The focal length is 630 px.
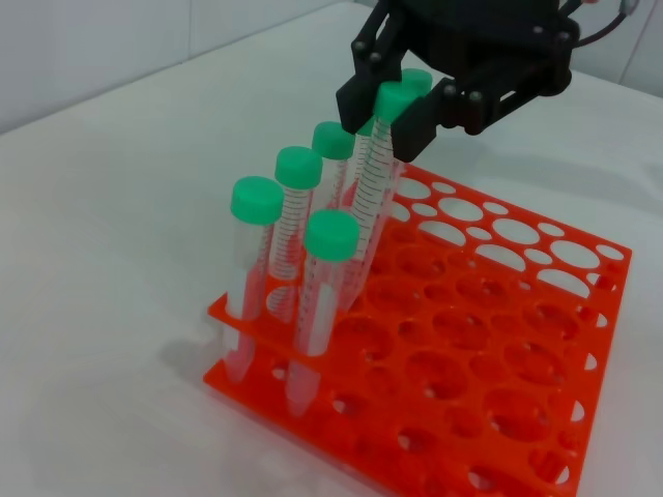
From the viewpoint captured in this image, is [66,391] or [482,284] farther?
[482,284]

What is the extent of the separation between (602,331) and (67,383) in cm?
26.5

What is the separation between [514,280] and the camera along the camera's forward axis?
1.192 feet

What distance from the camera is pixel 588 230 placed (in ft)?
1.646

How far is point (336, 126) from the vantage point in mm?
314

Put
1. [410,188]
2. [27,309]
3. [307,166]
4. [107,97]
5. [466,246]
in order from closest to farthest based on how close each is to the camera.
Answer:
[307,166] → [27,309] → [466,246] → [410,188] → [107,97]

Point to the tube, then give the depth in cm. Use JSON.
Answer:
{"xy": [372, 198], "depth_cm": 29.6}

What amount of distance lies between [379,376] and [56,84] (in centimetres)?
37.6

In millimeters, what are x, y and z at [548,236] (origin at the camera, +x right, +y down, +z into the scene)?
(137, -9, 390)

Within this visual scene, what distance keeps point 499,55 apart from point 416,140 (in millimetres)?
52

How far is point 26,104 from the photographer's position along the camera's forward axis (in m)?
0.479

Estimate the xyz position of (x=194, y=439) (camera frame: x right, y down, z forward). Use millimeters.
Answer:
(-59, 85, 287)

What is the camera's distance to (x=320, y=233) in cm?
22.9

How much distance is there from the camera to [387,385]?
26.3 centimetres

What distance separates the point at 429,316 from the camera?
0.310 m

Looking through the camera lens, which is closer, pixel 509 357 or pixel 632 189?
pixel 509 357

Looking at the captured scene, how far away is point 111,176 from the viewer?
0.446 m

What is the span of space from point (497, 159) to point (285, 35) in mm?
318

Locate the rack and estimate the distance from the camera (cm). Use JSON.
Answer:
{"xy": [466, 415], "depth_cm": 25.8}
